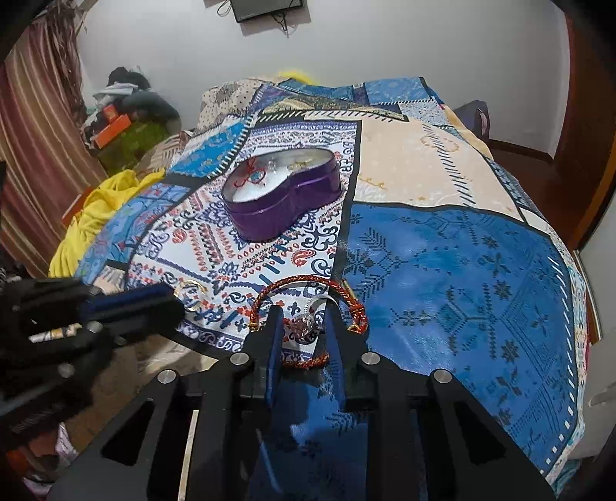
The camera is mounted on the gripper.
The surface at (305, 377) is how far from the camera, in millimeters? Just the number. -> 108
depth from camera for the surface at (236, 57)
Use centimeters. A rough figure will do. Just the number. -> 107
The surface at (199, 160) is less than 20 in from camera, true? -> Yep
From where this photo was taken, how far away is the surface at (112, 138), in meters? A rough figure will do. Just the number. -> 1.06
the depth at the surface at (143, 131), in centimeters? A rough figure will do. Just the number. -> 124
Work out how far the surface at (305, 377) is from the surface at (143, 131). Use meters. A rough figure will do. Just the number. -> 1.83
